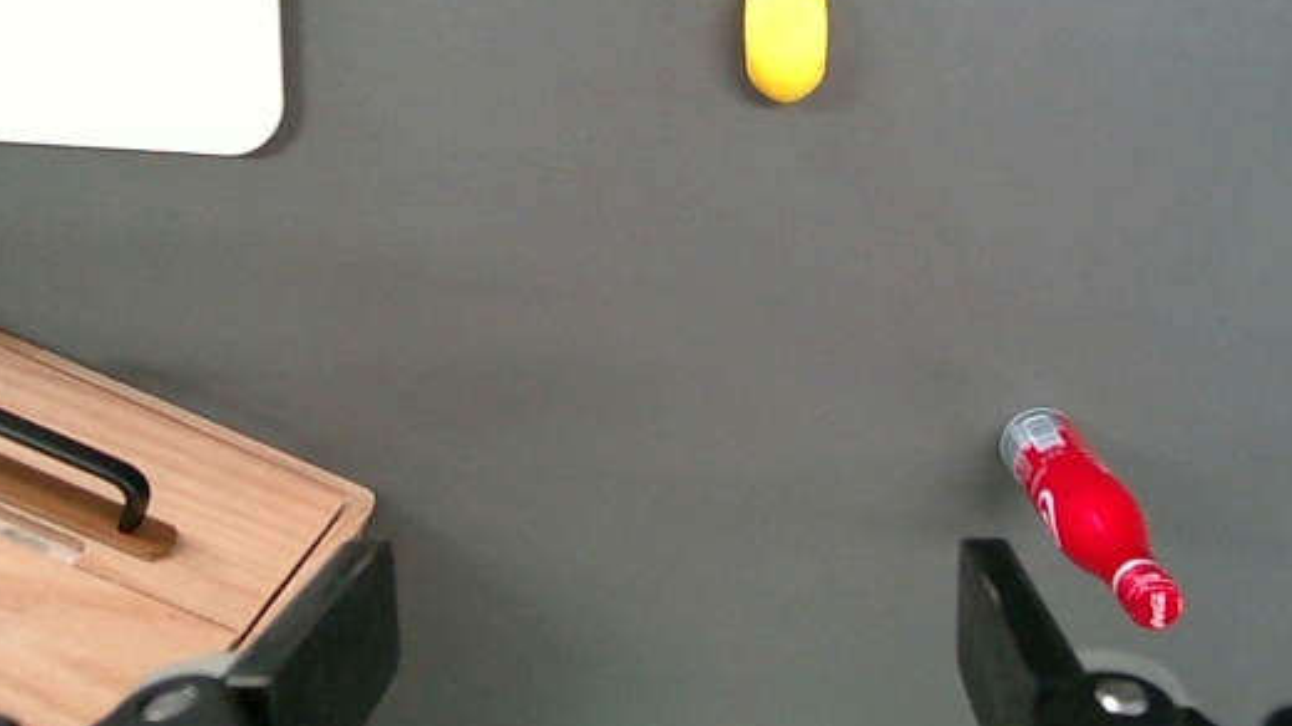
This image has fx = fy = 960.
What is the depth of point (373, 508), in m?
0.626
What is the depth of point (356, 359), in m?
0.616
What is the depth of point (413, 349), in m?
0.616
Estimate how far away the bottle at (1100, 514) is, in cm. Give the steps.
Actual span ~ 5.2 cm
Edges: (1060, 548), (1129, 491)
Span in the image = sqrt((1129 - 1060)**2 + (548 - 491)**2) = 89 px
Distance = focal length * actual span / span in the image = 960 * 5.2 / 89 = 56.1 cm
